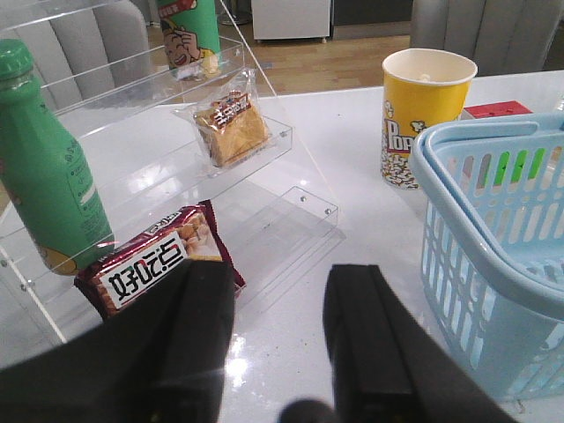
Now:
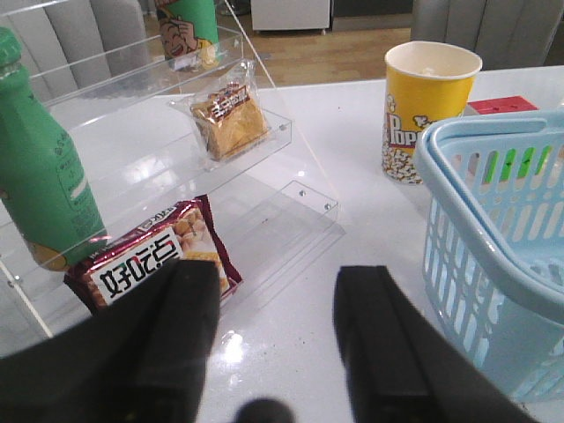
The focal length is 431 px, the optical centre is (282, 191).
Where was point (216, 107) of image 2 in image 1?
[218, 115]
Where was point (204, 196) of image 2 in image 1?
[208, 202]
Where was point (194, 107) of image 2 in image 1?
[197, 114]
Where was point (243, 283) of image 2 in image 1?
[246, 287]
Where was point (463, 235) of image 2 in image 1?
[457, 236]
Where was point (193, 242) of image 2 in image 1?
[197, 246]
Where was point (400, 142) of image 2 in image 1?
[398, 147]
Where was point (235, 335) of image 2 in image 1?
[239, 338]
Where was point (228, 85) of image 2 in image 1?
[230, 93]
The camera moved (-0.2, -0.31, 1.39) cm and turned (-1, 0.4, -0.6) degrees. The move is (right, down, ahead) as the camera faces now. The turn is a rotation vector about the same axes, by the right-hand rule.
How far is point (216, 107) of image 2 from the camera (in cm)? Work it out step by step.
In image 1: (218, 115)
Lens distortion: small
With the camera's turn undone = (218, 115) rotated by (1, -0.4, 0.6) degrees = (216, 106)
Shift in y = 106 - 107 = -1 px, too small to triangulate
Estimated depth ~ 47.4 cm
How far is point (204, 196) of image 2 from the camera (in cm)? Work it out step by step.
In image 1: (208, 202)
Lens distortion: small
With the camera's turn undone = (208, 202) rotated by (1, -0.4, 0.6) degrees = (205, 194)
Shift in y = 194 - 196 = -2 px, too small to triangulate
Estimated depth ~ 43.4 cm
